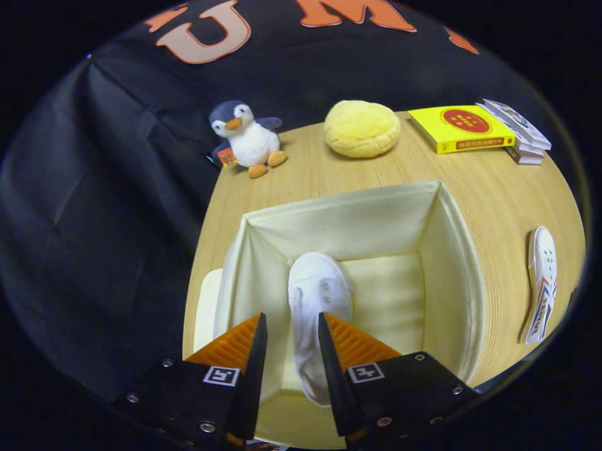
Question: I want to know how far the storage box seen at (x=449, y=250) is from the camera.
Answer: About 0.147 m

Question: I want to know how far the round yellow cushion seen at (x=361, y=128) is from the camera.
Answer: About 0.341 m

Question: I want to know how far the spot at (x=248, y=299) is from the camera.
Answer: About 0.182 m

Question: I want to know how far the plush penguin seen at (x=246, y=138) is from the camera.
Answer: About 0.427 m

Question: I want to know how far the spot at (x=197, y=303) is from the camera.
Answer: About 0.367 m

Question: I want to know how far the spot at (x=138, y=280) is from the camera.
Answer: About 0.550 m

